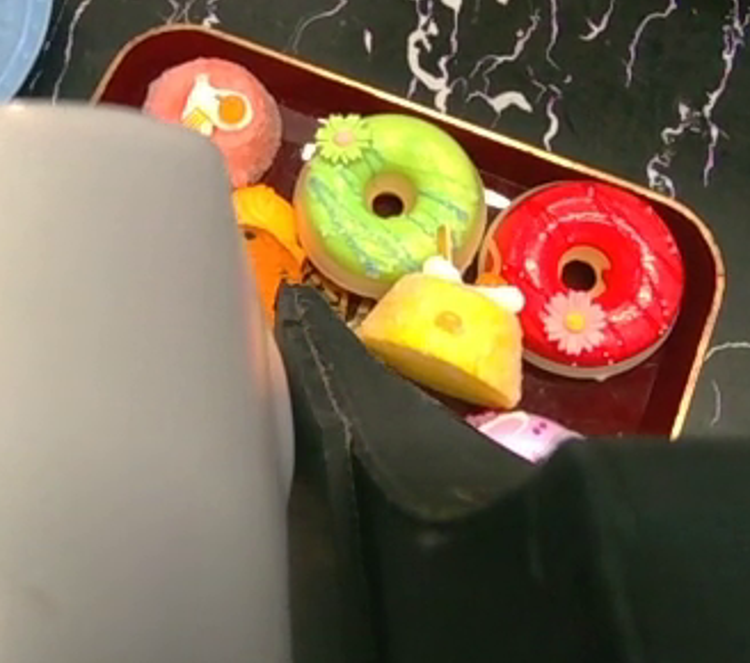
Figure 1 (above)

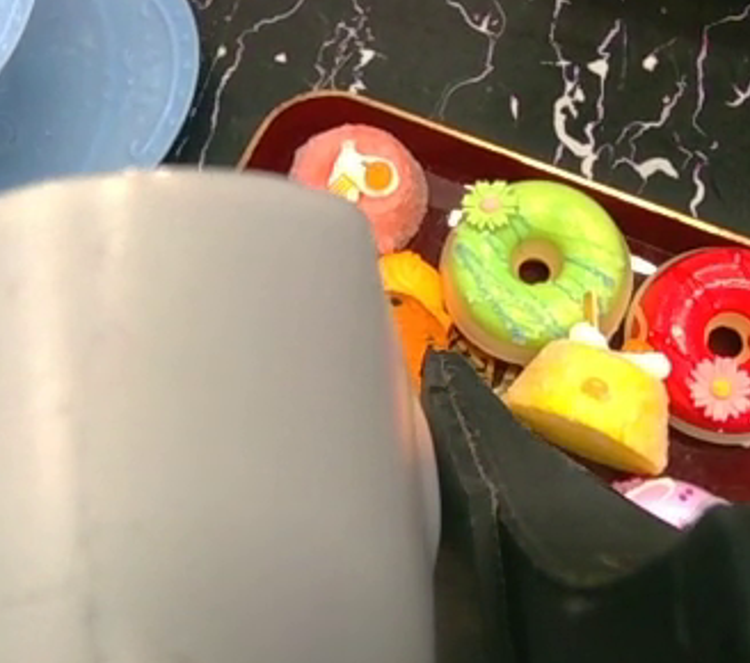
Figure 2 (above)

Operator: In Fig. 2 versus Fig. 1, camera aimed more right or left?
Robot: left
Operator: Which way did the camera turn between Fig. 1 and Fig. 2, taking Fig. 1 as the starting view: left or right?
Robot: left
